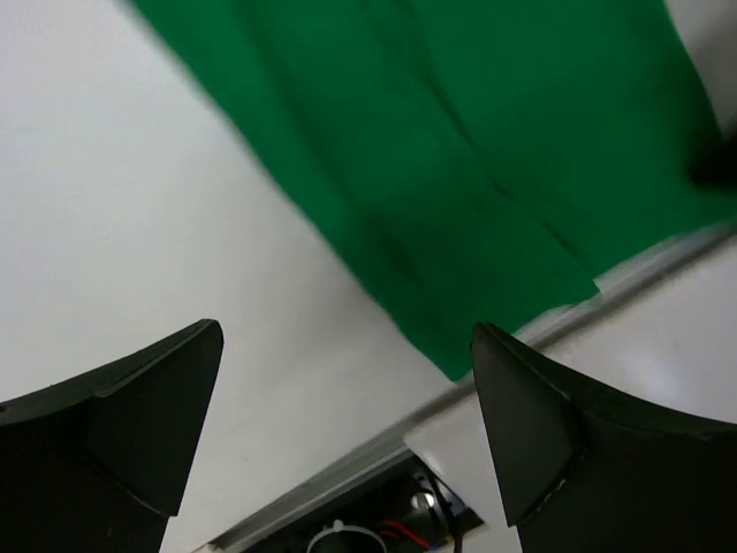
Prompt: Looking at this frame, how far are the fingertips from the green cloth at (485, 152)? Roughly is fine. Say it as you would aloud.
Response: six inches

